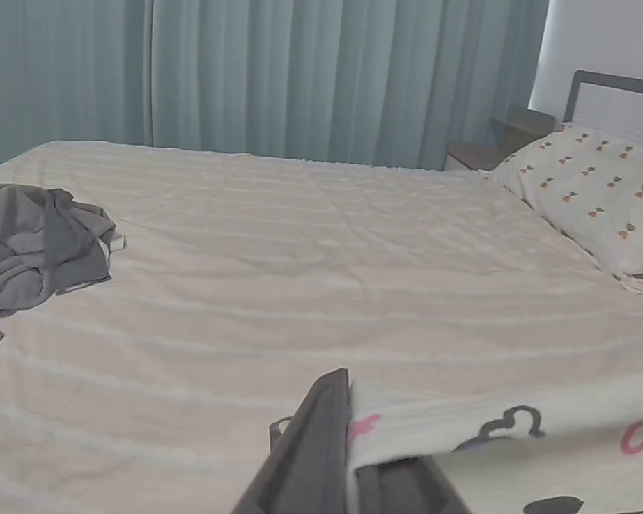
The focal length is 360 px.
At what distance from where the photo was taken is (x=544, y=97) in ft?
4.210

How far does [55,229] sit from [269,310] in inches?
14.16

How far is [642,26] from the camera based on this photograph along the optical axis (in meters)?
0.708

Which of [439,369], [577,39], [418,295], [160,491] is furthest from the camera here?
[577,39]

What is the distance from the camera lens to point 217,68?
1274 millimetres

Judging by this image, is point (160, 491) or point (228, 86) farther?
point (228, 86)

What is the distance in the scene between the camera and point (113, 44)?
1.181 m

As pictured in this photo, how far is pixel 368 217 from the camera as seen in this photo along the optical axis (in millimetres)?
829

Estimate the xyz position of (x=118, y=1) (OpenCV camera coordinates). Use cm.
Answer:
(-82.8, -95.9, 109.2)

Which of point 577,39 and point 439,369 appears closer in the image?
point 439,369

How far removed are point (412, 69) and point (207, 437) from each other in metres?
1.437

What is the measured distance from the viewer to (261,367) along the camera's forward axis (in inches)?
16.99

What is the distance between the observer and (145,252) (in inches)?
24.27

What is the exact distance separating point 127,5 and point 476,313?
1.562 metres

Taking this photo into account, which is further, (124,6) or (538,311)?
(124,6)

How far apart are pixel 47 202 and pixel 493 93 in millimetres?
1666

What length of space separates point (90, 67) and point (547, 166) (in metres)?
1.755

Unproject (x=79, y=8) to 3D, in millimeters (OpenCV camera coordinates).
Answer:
(-1016, -958, 1093)

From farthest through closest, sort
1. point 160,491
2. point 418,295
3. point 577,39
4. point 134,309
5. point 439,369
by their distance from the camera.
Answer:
point 577,39
point 418,295
point 134,309
point 439,369
point 160,491

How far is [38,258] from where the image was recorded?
18.50 inches

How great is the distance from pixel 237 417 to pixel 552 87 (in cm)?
160.6

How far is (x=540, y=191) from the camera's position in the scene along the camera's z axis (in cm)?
90.8

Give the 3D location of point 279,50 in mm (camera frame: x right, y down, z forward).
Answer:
(-174, -789, 1248)
